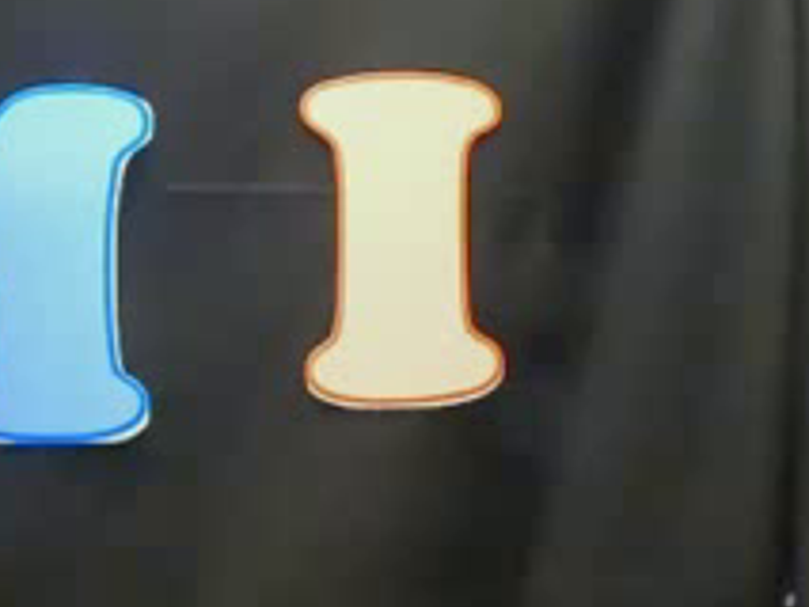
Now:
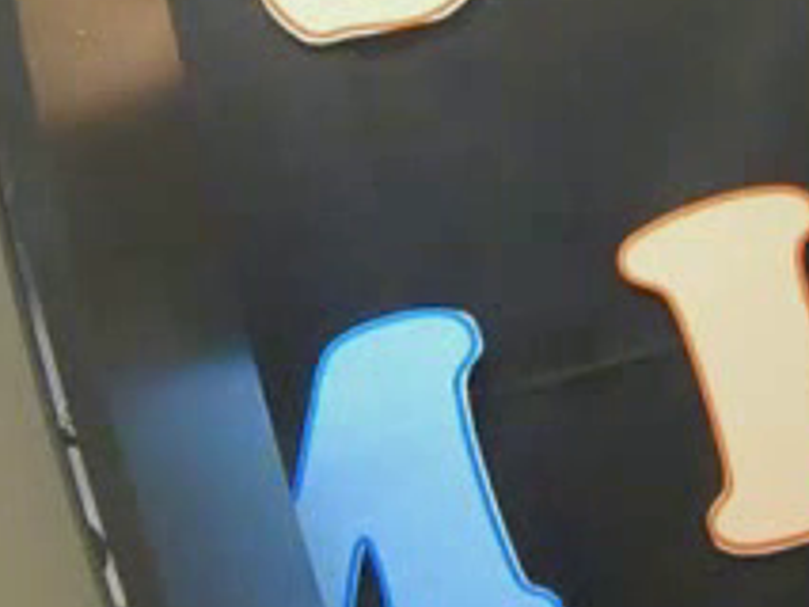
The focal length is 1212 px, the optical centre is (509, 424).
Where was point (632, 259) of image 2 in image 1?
[314, 105]
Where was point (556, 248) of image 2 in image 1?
[249, 74]
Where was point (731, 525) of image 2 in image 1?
[326, 373]
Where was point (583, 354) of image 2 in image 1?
[240, 174]
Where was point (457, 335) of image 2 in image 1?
[132, 122]
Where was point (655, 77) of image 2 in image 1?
out of view
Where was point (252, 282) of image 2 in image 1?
out of view
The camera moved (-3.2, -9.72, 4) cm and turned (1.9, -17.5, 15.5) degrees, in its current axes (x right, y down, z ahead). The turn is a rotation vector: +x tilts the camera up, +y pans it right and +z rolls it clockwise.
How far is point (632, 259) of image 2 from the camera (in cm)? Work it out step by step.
Same point in image 1: (314, 105)
Lens distortion: too large to triangulate
Estimated depth ≈ 93.4 cm
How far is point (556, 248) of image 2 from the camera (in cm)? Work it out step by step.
Same point in image 1: (249, 74)
Lens distortion: too large to triangulate
Estimated depth ≈ 92.8 cm
